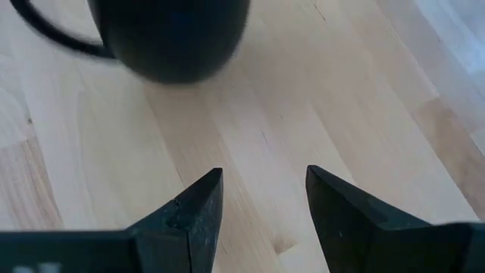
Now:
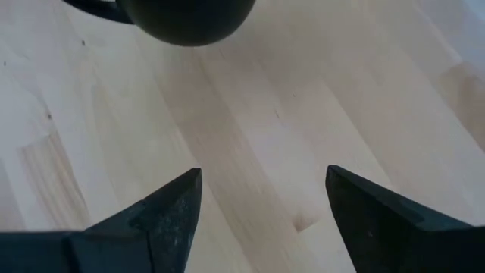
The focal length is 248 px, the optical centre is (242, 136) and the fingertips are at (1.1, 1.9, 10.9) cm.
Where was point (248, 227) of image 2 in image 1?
[228, 247]
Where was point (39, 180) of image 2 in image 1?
[10, 187]
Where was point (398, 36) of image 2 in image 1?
[382, 67]
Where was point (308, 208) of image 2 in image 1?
[287, 230]
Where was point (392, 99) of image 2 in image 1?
[373, 126]
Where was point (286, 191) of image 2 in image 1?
[267, 211]
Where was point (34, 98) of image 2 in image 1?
[15, 101]
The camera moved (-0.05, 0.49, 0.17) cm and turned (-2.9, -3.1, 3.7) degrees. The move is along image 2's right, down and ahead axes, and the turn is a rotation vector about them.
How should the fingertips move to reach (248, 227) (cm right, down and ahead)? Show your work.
Same point in image 1: (228, 247)
Lens distortion: small
Corrected for the turn = (228, 247) rotated by (2.9, 3.1, -3.7) degrees = (248, 232)
Parallax in y = 232 - 227 = 5 px, too small to triangulate
Depth: about 19.9 cm
Right of the camera = (x - centre x) * depth / focal length = (248 - 242) * 19.9 / 248 = 0.5 cm
Down from the camera = (y - centre y) * depth / focal length = (227 - 136) * 19.9 / 248 = 7.3 cm
From the fingertips = (right, down, depth) - fingertips = (0.5, 7.3, 19.9) - (1.1, 1.9, 10.9) = (-0.6, 5.4, 9.0) cm
Would the fingertips close on that exact spot? no
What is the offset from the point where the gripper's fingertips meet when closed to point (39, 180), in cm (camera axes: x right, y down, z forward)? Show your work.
Same point in image 1: (10, 187)
Lens distortion: small
Corrected for the turn = (10, 187) rotated by (2.9, 3.1, -3.7) degrees = (39, 186)
Parallax in y = 186 - 180 = 6 px, too small to triangulate
Depth: about 20.2 cm
Right of the camera: about -16.8 cm
Down from the camera: about 3.6 cm
From the fingertips = (right, down, depth) - fingertips = (-16.8, 3.6, 20.2) - (1.1, 1.9, 10.9) = (-17.9, 1.7, 9.3) cm
Would the fingertips close on that exact spot? no
